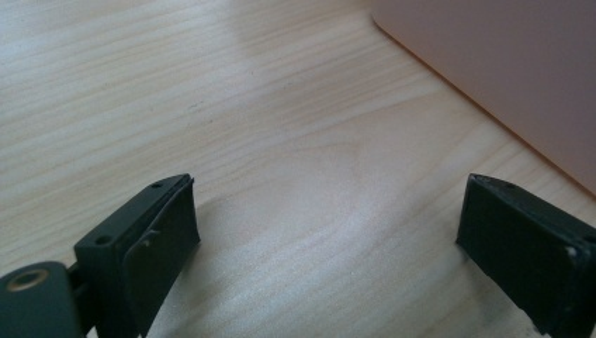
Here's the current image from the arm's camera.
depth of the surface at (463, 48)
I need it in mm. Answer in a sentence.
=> From the viewpoint of this photo, the surface at (463, 48) is 113 mm away.
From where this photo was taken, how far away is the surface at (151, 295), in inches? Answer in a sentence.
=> From the viewpoint of this photo, the surface at (151, 295) is 2.6 in away.
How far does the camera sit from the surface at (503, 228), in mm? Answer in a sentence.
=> The z-distance from the camera to the surface at (503, 228) is 72 mm.
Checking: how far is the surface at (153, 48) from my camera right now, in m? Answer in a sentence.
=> In this image, the depth of the surface at (153, 48) is roughly 0.141 m.
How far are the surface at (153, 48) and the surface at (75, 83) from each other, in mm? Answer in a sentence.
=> The actual distance between the surface at (153, 48) and the surface at (75, 83) is close to 36 mm.
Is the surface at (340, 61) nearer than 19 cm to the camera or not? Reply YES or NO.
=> YES
